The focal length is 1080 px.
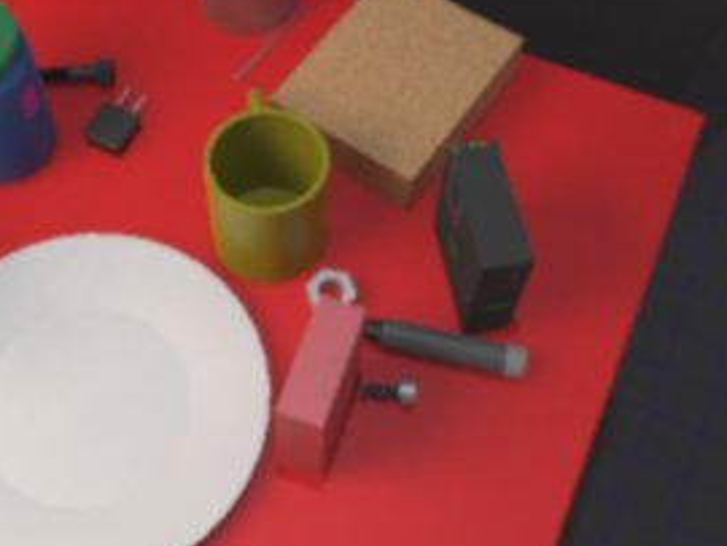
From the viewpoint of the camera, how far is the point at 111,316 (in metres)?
0.644

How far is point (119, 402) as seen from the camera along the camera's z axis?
0.619m

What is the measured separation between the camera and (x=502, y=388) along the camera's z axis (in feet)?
2.107

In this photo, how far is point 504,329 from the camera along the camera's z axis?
2.161 feet

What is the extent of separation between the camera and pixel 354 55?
70.2 cm

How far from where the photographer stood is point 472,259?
59.9cm
